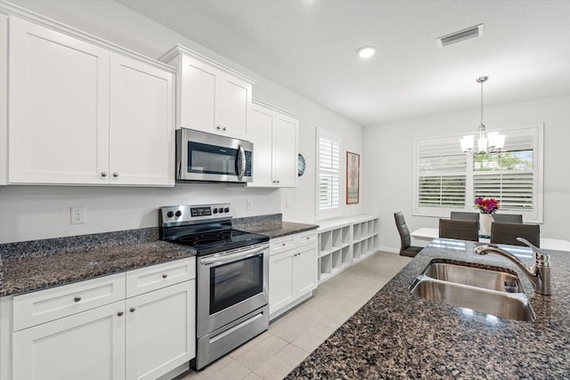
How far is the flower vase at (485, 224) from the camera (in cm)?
339.8
